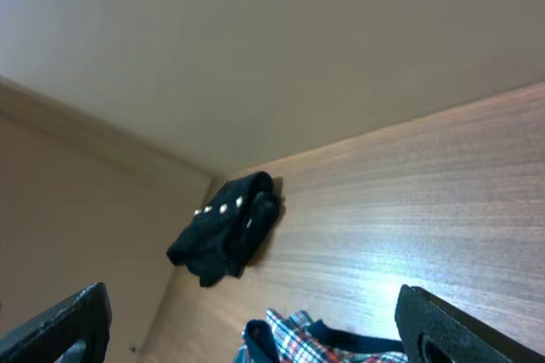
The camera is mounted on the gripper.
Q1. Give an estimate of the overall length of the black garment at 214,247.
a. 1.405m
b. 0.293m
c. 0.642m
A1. b

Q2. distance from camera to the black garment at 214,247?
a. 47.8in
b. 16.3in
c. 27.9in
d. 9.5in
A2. c

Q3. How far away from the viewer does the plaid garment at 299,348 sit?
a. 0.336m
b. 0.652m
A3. a

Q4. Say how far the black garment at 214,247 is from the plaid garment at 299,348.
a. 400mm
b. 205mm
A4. a

